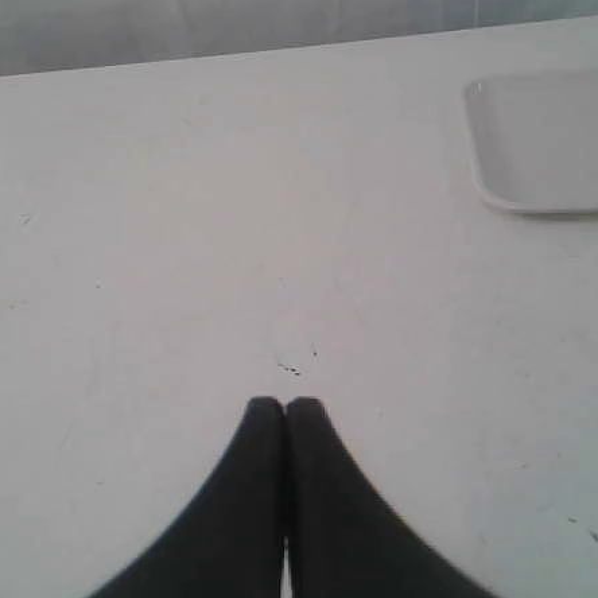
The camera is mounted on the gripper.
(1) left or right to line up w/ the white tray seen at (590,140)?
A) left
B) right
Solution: B)
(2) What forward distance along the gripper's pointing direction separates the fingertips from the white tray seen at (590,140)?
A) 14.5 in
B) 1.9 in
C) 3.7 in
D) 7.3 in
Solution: A)
